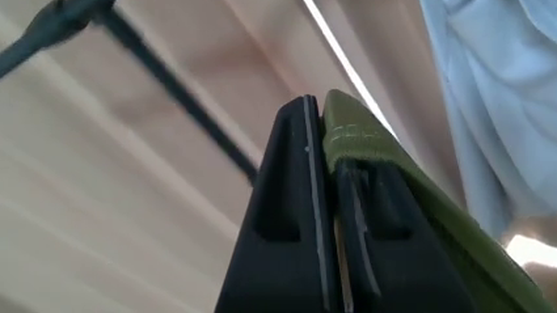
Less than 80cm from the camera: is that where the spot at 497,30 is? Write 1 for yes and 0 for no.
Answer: 1
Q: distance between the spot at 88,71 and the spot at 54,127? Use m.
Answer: 0.174m.
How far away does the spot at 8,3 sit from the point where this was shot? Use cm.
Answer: 70.2cm.
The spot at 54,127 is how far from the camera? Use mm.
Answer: 878mm.
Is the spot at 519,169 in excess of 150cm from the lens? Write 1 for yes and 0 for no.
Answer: 0
